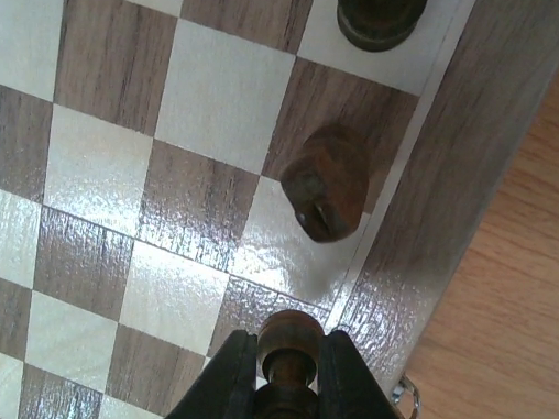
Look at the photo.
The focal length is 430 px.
**How far is the small metal clasp at (408, 401) from where the picture was taken? (Unit: inches)**
The depth is 5.6 inches.

**How far is the spot at pixel (448, 9) from where the picture was taken? (Unit: inches)**
The depth is 3.6 inches.

**How far is the spot at pixel (543, 216) from where the picture was taken? (Unit: inches)**
The depth is 4.9 inches.

**How far is the spot at pixel (270, 20) from where the picture was taken? (Unit: inches)**
The depth is 3.9 inches.

**How far is the spot at pixel (408, 15) from where the picture was taken? (Unit: inches)**
The depth is 2.6 inches.

